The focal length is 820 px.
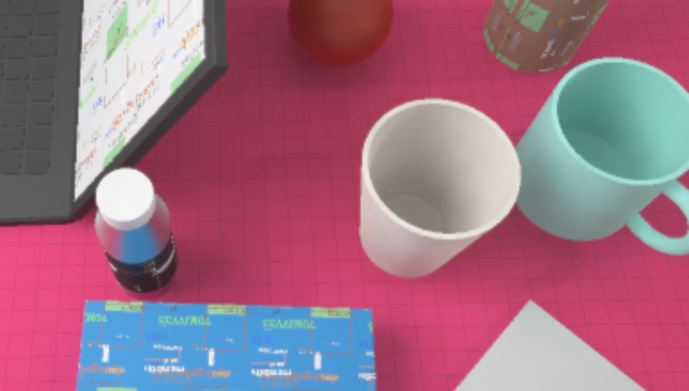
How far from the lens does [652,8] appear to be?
655 mm

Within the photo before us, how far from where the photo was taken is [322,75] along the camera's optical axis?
59.8 cm

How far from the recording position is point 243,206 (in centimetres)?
54.8

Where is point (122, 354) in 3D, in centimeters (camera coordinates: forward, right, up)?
(45.9, -12.8, -9.2)

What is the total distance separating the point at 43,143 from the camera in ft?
1.753

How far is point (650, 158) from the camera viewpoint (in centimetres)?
56.4

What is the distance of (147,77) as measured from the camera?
44.0 centimetres

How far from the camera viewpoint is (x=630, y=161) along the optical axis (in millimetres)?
587

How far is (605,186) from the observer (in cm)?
49.7

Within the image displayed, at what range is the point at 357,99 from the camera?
0.593m
